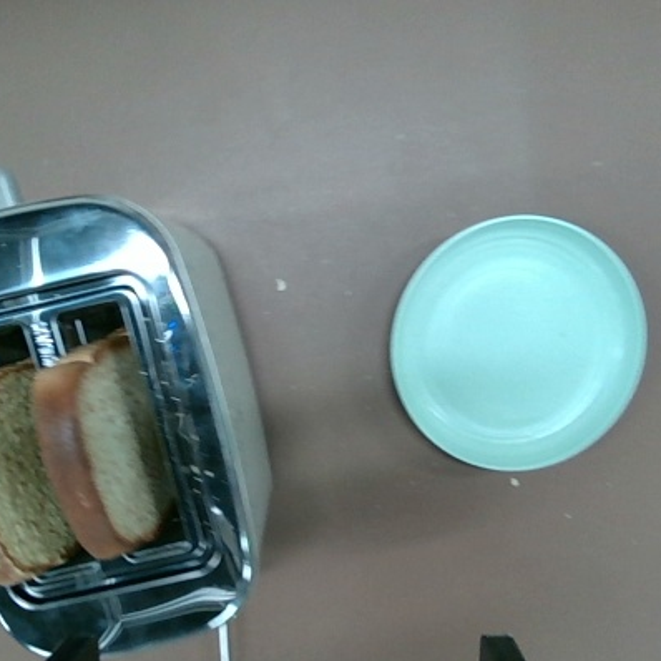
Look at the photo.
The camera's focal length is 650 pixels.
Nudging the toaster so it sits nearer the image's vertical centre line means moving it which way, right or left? right
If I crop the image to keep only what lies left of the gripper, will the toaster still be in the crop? yes
